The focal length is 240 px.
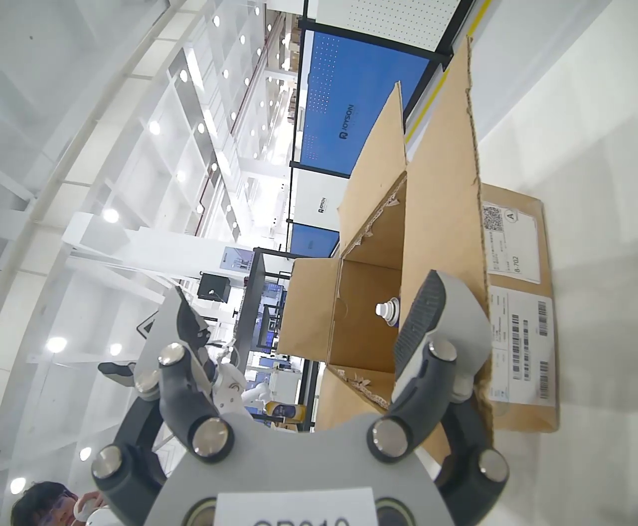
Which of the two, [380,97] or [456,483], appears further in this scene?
[380,97]

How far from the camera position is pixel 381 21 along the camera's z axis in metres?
1.609

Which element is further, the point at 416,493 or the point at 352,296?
the point at 352,296

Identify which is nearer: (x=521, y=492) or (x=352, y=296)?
(x=521, y=492)

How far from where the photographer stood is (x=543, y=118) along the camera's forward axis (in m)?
0.248

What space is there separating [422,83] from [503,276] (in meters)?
2.550

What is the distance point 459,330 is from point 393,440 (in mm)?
40

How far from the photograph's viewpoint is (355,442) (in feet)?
0.199

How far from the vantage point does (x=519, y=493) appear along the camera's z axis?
0.727 ft

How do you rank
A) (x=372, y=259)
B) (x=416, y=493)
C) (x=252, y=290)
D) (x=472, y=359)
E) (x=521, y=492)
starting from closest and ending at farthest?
(x=416, y=493) → (x=472, y=359) → (x=521, y=492) → (x=372, y=259) → (x=252, y=290)

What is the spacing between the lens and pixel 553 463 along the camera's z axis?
197 mm

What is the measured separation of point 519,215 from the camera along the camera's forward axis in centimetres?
23.5

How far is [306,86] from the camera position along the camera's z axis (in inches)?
84.56

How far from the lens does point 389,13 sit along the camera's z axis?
1558 mm

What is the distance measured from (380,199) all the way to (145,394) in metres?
0.297

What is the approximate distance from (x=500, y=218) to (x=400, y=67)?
7.898 feet

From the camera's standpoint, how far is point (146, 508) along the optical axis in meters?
0.059

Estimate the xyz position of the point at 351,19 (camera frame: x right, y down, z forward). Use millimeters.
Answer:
(301, -1839, 1626)

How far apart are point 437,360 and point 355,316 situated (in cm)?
44.4

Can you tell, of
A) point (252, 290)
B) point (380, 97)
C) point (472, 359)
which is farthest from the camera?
point (380, 97)

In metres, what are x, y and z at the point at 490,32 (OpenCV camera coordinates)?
(1.101, -1.444, 1.281)

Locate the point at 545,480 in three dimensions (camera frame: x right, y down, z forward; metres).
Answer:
(0.220, 0.198, 0.199)

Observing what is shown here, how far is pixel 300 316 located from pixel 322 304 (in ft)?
0.189
